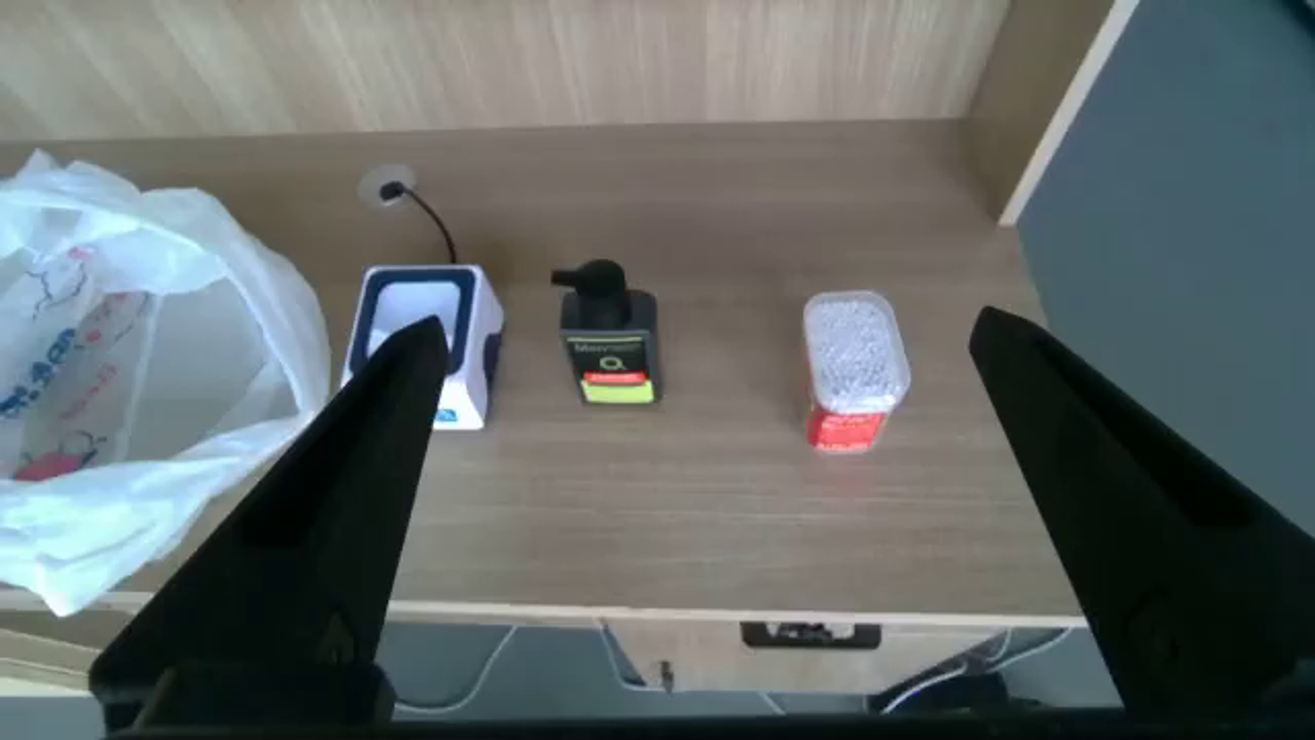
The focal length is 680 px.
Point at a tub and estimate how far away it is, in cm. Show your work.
Pixel: (853, 368)
Opposite edges: (856, 290), (860, 451)
Apparent span = sqrt((860 - 856)**2 + (451 - 290)**2) = 161 px
Actual span ~ 11.0 cm
Depth = focal length * actual span / apparent span = 680 * 11.0 / 161 = 46.5 cm
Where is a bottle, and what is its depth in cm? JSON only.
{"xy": [611, 340], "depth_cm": 42.5}
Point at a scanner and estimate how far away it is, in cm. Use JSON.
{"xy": [469, 379], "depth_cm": 46.8}
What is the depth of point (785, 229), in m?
0.61
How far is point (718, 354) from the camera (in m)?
0.54
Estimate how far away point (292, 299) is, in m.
0.52
